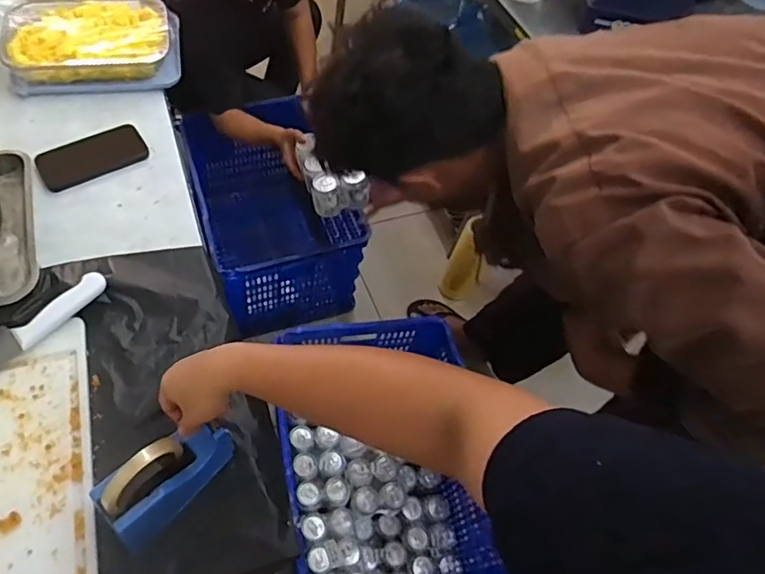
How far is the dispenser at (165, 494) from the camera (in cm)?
62.3
